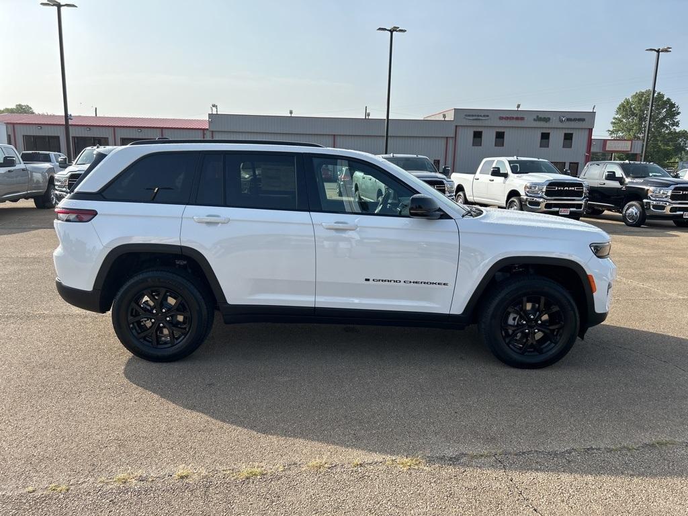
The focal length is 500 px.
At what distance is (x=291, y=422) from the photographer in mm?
3355

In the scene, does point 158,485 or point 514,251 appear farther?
point 514,251

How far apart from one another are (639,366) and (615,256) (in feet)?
19.2

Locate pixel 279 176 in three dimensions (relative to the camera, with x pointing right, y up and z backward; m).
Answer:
(-0.55, 0.70, -4.24)

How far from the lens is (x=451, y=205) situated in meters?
4.27

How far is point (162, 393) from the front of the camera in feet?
12.3

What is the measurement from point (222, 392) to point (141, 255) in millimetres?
1423

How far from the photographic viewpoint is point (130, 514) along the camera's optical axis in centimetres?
246

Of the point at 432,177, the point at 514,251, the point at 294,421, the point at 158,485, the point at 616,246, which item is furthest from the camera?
the point at 432,177

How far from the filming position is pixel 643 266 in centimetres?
879

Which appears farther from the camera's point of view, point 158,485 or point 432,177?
point 432,177

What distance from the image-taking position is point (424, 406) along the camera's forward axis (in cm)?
361

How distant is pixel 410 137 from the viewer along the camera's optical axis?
142 ft

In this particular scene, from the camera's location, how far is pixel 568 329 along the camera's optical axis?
165 inches

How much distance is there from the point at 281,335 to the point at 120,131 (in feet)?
145

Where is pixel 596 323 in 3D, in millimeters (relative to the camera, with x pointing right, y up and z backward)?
(2182, -565, -4281)

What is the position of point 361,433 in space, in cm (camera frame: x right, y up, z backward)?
(12, -114, -325)

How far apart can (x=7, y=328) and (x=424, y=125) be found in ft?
136

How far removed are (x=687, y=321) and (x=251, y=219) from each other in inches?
201

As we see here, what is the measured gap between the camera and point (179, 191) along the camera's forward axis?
4219 mm

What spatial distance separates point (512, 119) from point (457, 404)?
45.1 meters

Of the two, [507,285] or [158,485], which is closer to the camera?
[158,485]

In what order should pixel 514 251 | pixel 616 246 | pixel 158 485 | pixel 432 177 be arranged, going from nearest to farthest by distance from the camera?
pixel 158 485 → pixel 514 251 → pixel 616 246 → pixel 432 177
